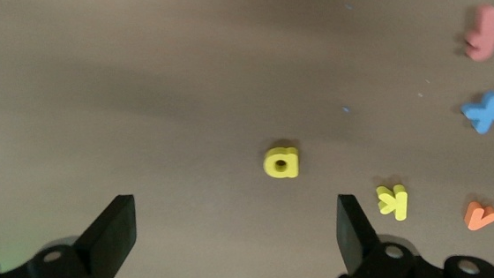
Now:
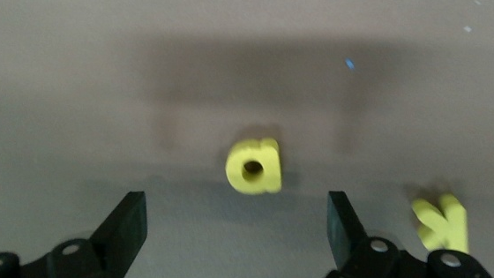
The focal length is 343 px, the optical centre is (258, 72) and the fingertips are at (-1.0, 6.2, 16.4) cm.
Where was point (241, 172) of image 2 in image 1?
[273, 166]
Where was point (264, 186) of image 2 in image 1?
[287, 174]
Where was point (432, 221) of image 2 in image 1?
[387, 199]
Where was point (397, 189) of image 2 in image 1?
[368, 179]
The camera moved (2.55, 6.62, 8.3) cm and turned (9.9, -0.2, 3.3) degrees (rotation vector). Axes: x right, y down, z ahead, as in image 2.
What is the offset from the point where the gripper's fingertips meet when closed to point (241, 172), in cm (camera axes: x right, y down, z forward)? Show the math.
Same point in image 1: (273, 166)
Lens distortion: small
Corrected for the turn = (273, 166) rotated by (-9.9, 0.2, -3.3) degrees = (283, 232)
Disparity in y = 232 - 172 = 60 px
Pixels from centre = 232 - 72 = 160 px
Depth = (focal length * move down - pixels from centre * move ahead) / disparity = (343 * 6.62 - 160 * 8.3) / 60 = (2270.66 - 1328) / 60 = 942.66 / 60 = 15.7 cm
Right of the camera = (x - centre x) * depth / focal length = (241 - 258) * 15.7 / 343 = -0.8 cm
Down from the camera = (y - centre y) * depth / focal length = (172 - 72) * 15.7 / 343 = 4.6 cm
From the fingertips = (right, down, depth) - fingertips = (-0.8, 4.6, 15.7) - (-1.0, 6.2, 16.4) = (0.2, -1.6, -0.7) cm
If I closed now, would that point be between the fingertips? maybe
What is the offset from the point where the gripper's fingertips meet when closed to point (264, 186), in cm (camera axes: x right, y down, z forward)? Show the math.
Same point in image 1: (287, 174)
Lens distortion: small
Corrected for the turn = (287, 174) rotated by (-9.9, 0.2, -3.3) degrees = (298, 241)
Disparity in y = 241 - 186 = 55 px
Pixels from centre = 241 - 72 = 169 px
Depth = (focal length * move down - pixels from centre * move ahead) / disparity = (343 * 6.62 - 169 * 8.3) / 55 = (2270.66 - 1402.7) / 55 = 867.96 / 55 = 15.8 cm
Right of the camera = (x - centre x) * depth / focal length = (264 - 258) * 15.8 / 343 = 0.3 cm
Down from the camera = (y - centre y) * depth / focal length = (186 - 72) * 15.8 / 343 = 5.3 cm
From the fingertips = (right, down, depth) - fingertips = (0.3, 5.3, 15.8) - (-1.0, 6.2, 16.4) = (1.3, -0.9, -0.6) cm
If I closed now, would that point be between the fingertips? yes
